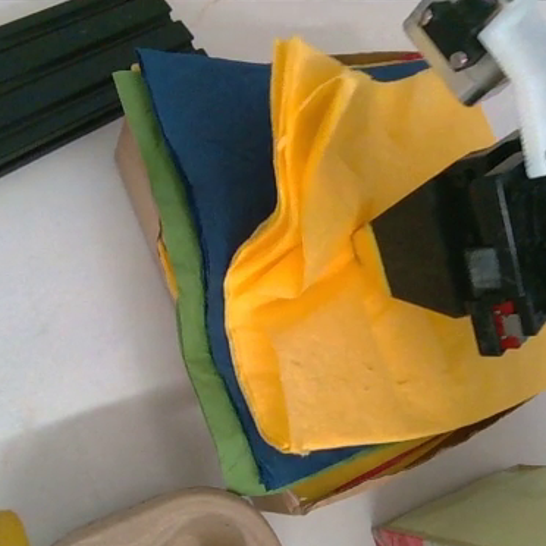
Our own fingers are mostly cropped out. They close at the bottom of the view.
**Please say distance from gripper finger tip until the top yellow napkin at (379, 354).**
6.7 inches

**Across and up/down, how far is the black aluminium bar at (28, 75) from where the TCP is pointing?**
5.6 inches to the left and 2.4 inches up

